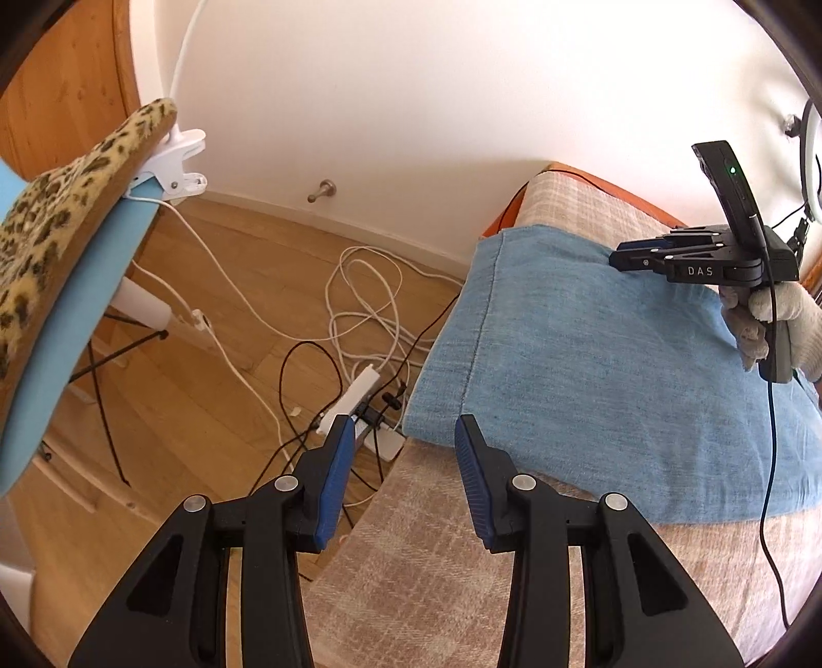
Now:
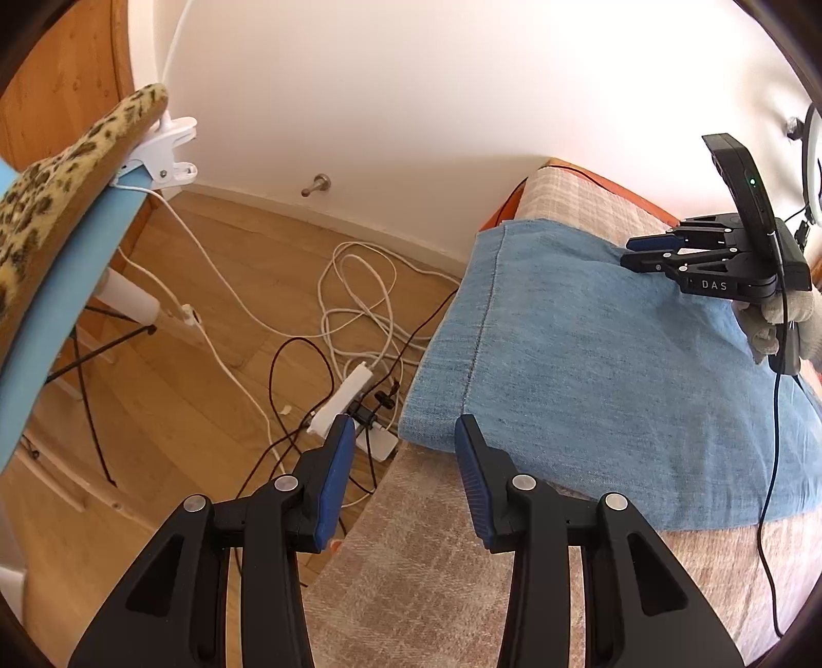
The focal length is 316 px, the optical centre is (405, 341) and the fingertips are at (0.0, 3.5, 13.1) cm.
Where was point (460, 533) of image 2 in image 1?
[460, 521]
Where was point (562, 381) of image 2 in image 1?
[556, 381]
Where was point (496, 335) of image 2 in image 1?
[492, 339]
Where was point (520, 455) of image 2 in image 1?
[513, 448]
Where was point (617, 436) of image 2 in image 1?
[608, 432]
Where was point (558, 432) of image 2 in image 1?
[550, 428]
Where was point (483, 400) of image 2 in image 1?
[481, 399]
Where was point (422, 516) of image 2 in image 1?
[424, 506]
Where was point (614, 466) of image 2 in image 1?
[603, 460]
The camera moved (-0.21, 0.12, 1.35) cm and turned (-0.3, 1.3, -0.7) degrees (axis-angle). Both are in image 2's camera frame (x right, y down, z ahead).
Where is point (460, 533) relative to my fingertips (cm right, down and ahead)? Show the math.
Match in image 1: (460, 521)
Lens distortion: too large to triangulate
Depth by eye ≈ 11.3 cm
Right of the camera ≈ 2.3 cm
Down from the camera ≈ 8.0 cm
From the fingertips = (right, down, depth) − fingertips = (2.3, 8.0, 11.3) − (0.0, 3.5, 13.1) = (2.3, 4.5, -1.8) cm
Between the fingers? no
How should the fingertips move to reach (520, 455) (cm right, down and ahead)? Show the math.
Match in image 1: (513, 448)
Lens distortion: too large to triangulate
Depth by eye ≈ 12.3 cm
Right of the camera ≈ 4.9 cm
Down from the camera ≈ 4.8 cm
From the fingertips = (right, down, depth) − fingertips = (4.9, 4.8, 12.3) − (0.0, 3.5, 13.1) = (4.9, 1.3, -0.8) cm
Between the fingers? maybe
